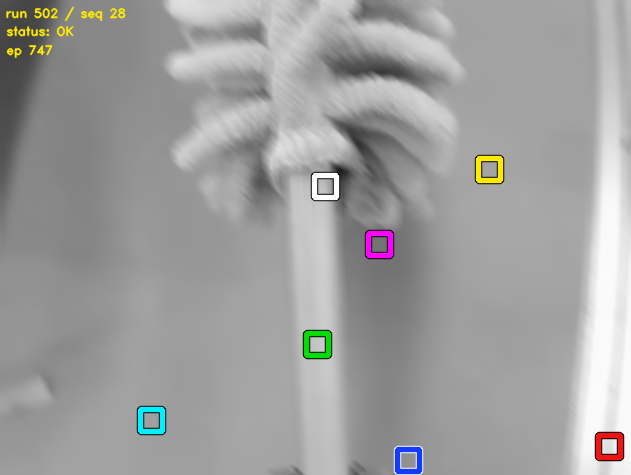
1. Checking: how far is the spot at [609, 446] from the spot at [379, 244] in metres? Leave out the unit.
0.284
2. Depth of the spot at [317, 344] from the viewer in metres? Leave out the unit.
0.124
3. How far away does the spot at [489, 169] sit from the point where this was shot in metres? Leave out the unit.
0.431
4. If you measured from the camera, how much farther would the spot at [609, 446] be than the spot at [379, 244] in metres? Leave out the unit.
0.090
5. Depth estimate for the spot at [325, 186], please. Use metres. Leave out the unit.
0.127
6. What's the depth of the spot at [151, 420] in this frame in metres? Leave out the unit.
0.409
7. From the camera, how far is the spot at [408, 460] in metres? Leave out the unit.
0.392
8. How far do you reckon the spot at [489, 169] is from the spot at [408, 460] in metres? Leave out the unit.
0.194
